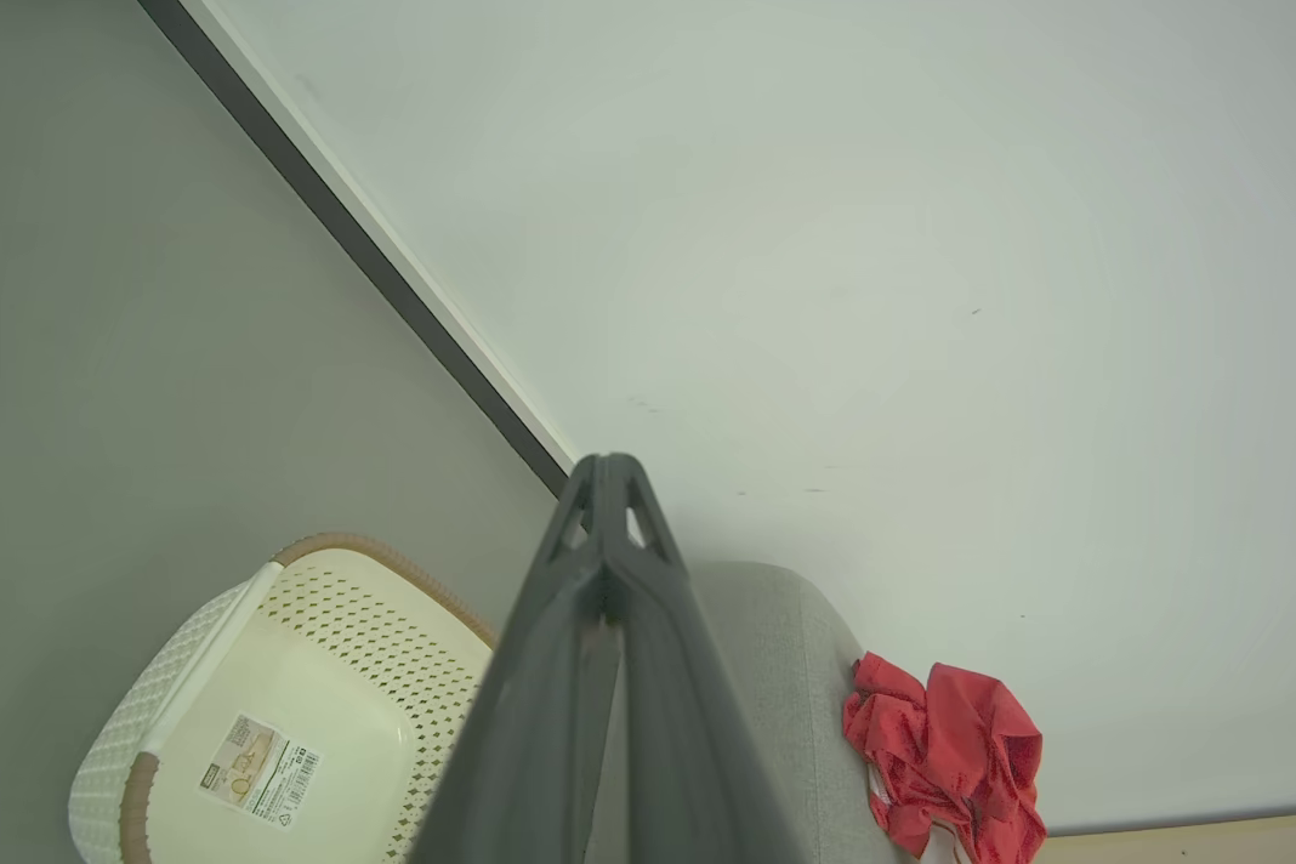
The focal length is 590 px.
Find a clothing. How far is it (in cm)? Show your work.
Location: (951, 750)
Edge pixels: (863, 758), (1040, 758)
Size in pixels = 1040 − 863 = 177 px
Physical size ≈ 16.5 cm
Depth = focal length × physical size / size in pixels = 590 × 16.5 / 177 = 55.0 cm
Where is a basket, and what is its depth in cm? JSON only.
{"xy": [308, 669], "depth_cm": 49.6}
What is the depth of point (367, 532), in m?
0.588
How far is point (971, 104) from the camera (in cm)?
49.8
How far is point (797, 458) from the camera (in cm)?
75.9
